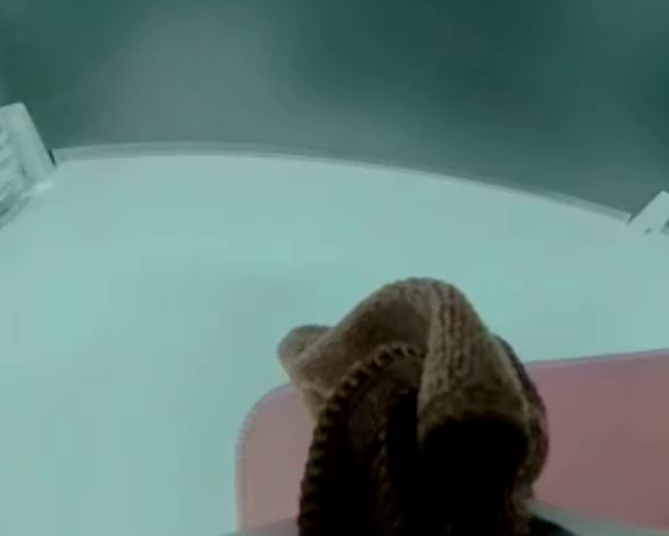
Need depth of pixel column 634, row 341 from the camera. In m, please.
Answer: 0.171 meters
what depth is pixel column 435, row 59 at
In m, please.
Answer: 0.210 meters
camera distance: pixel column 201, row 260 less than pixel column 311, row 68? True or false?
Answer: true
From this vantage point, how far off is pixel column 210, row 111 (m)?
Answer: 0.235 meters
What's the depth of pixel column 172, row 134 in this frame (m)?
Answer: 0.244 meters
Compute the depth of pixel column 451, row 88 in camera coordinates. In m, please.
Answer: 0.224 meters
